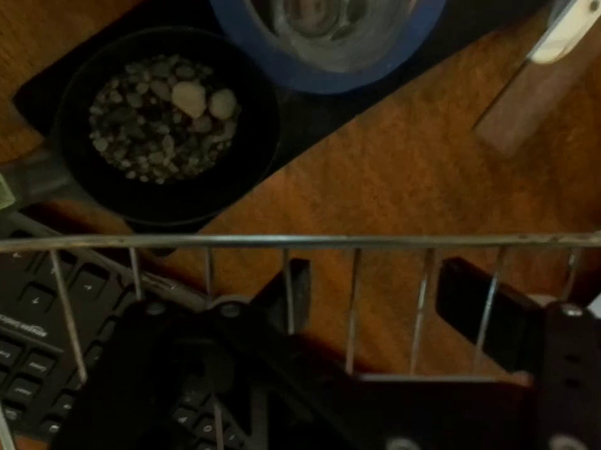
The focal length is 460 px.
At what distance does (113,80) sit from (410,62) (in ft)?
0.48

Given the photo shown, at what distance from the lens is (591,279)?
353 millimetres

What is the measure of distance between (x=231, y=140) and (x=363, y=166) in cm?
8.2

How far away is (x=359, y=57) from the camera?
8.47 inches

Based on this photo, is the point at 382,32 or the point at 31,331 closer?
the point at 382,32

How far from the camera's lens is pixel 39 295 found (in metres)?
0.25

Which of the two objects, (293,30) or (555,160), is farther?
(555,160)

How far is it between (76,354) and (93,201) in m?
0.12

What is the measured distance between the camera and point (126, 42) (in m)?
0.18

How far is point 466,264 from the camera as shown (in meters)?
0.15

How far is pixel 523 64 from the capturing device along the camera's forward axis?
0.27 metres

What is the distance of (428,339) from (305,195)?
0.15 m

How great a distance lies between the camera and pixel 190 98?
0.21m

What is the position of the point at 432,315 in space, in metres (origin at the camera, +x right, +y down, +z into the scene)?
(0.094, 0.065, 0.332)

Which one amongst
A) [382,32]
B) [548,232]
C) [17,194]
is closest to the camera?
[17,194]

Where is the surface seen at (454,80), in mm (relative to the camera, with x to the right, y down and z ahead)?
(87, -82, 264)

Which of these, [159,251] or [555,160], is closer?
[159,251]

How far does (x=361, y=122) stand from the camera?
0.865ft

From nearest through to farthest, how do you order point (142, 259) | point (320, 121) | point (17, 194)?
point (17, 194) → point (320, 121) → point (142, 259)

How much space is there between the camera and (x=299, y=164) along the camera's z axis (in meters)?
0.27

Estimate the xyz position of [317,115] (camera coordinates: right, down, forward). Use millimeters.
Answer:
(9, -58, 241)

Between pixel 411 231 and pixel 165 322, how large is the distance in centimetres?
21.7

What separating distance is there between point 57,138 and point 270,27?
10.1 cm
